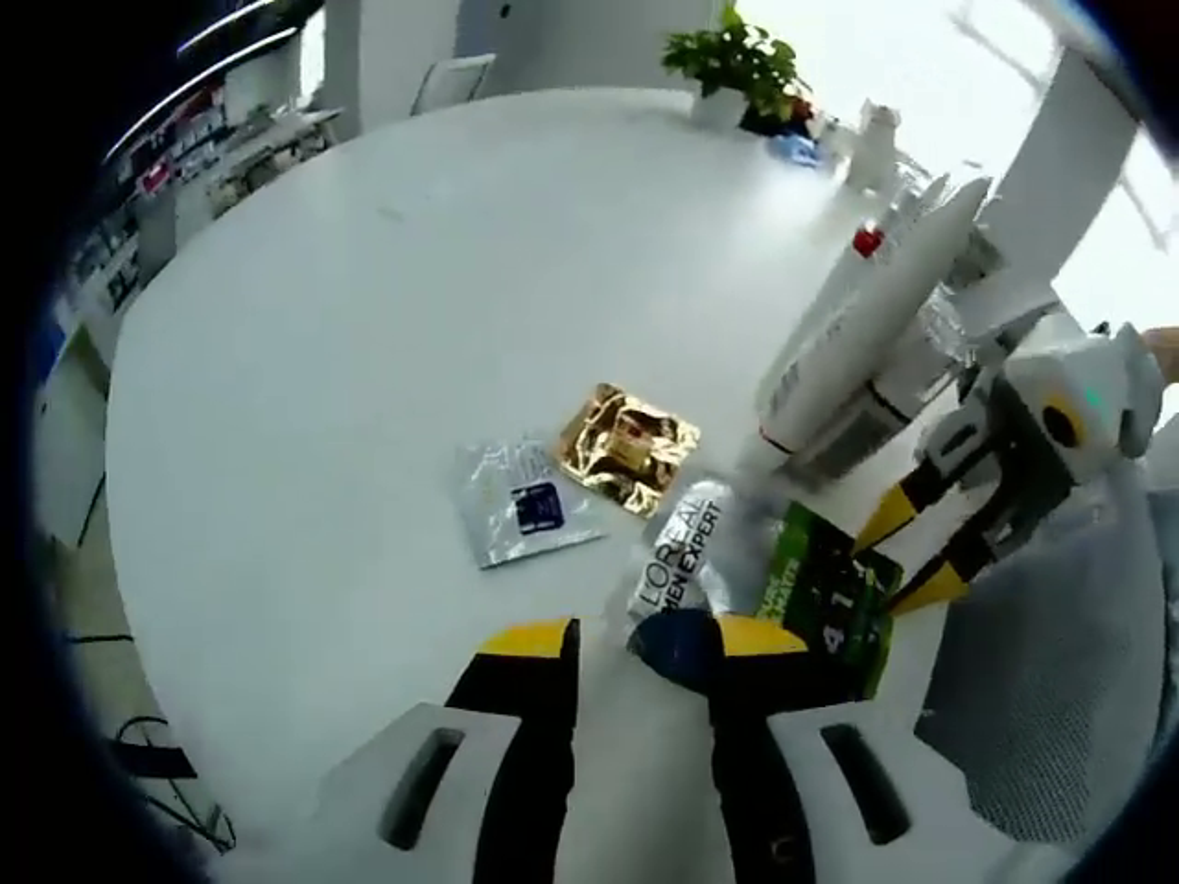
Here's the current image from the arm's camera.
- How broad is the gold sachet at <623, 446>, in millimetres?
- 59 mm.
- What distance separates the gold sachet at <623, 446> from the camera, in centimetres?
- 20.0 cm.
